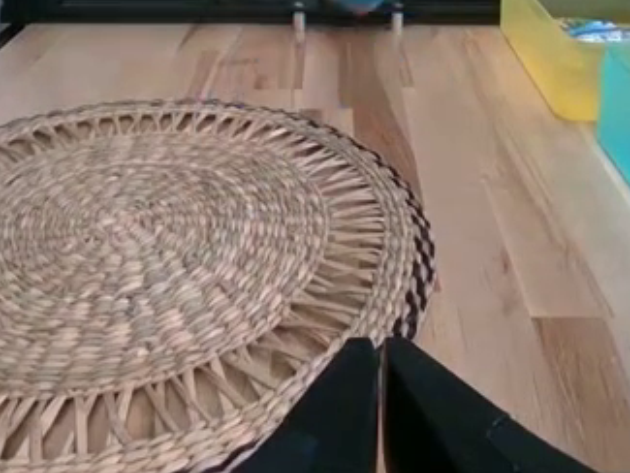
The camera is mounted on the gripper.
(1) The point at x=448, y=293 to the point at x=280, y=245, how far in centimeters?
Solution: 10.0cm.
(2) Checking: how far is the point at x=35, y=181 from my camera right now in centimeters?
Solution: 42.4cm.
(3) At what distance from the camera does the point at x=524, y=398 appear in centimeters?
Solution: 27.6cm.
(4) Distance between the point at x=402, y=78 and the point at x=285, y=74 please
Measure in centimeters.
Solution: 11.0cm.
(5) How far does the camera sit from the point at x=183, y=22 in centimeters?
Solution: 74.5cm.
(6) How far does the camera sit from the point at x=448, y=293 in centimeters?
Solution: 33.5cm.
